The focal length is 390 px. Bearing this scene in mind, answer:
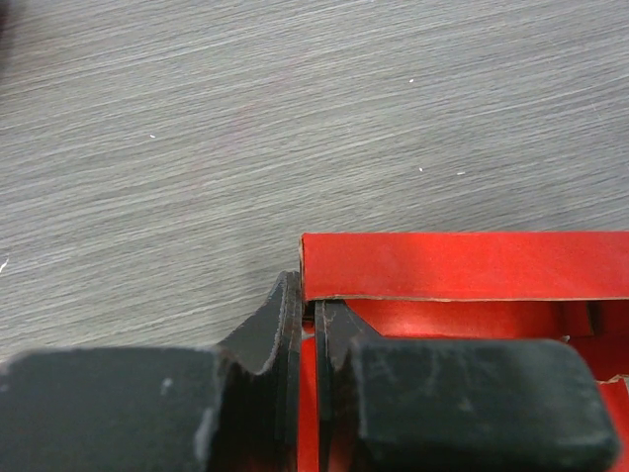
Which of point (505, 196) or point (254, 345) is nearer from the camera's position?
point (254, 345)

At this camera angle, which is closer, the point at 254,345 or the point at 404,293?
the point at 254,345

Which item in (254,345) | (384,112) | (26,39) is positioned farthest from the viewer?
(26,39)

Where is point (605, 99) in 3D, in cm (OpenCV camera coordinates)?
(16.7, -7.8, 22.0)

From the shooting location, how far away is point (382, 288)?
4.43 inches

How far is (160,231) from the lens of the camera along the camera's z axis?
20.5 centimetres

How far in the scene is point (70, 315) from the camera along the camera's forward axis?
19.4 cm

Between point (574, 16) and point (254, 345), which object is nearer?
point (254, 345)

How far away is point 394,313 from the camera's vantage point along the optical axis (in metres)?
0.179

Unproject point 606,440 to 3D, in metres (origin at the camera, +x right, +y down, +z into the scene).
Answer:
(0.022, 0.016, 0.029)

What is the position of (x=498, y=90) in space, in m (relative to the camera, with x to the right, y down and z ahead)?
(0.107, -0.084, 0.224)

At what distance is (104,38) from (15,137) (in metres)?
0.081

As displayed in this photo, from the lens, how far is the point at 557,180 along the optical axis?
0.207 m

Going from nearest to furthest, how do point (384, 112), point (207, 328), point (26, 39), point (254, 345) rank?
1. point (254, 345)
2. point (207, 328)
3. point (384, 112)
4. point (26, 39)

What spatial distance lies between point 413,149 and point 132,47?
7.26 inches

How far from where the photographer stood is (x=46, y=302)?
0.643 ft

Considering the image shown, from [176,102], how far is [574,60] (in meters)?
0.237

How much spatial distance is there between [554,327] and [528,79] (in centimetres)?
14.3

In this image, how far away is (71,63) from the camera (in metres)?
0.239

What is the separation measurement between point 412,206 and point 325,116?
72mm

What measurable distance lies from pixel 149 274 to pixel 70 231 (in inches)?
2.05

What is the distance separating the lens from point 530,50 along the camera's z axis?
0.759 feet

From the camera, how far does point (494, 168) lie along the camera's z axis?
21.0 centimetres
